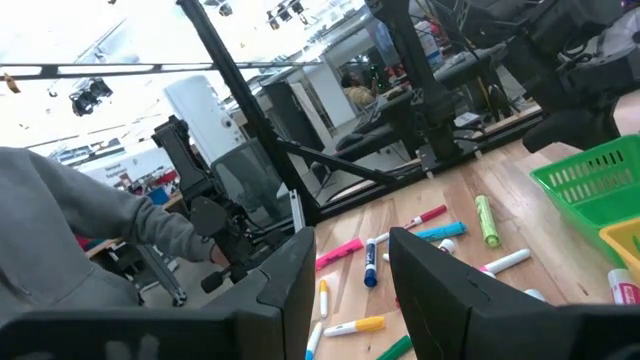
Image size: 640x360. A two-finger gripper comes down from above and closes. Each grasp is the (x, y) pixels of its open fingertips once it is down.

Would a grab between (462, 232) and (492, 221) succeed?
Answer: No

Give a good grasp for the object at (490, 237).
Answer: [[474, 225], [501, 217]]

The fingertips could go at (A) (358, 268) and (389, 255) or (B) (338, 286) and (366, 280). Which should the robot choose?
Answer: A

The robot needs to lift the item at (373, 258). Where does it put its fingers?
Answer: [[363, 264], [384, 257]]

